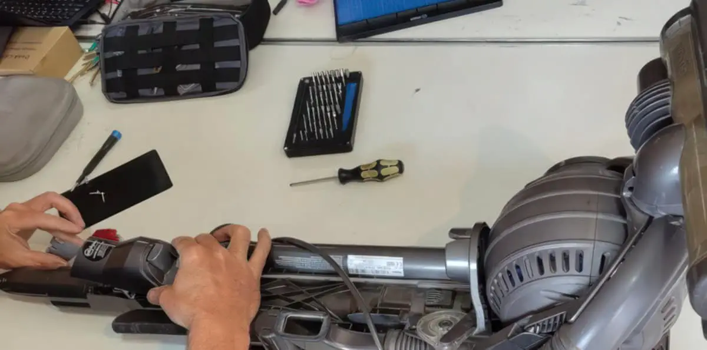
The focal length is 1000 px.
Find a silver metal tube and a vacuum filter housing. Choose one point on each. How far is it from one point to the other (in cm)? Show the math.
Silver metal tube: at (365, 261), depth ≈ 134.1 cm
Vacuum filter housing: at (554, 237), depth ≈ 114.3 cm
Difference across the image ≈ 21.8 cm
Depth difference = 134.1 − 114.3 = 19.8 cm
Distance = √(difference across the image² + depth difference²) = √(21.8² + 19.8²) = 29.4 cm
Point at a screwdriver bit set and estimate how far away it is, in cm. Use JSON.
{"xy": [324, 114], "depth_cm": 169.5}
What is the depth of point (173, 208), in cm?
164.4
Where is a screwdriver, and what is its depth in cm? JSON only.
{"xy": [363, 173], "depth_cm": 158.4}
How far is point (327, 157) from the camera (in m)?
1.648
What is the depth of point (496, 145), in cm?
160.6
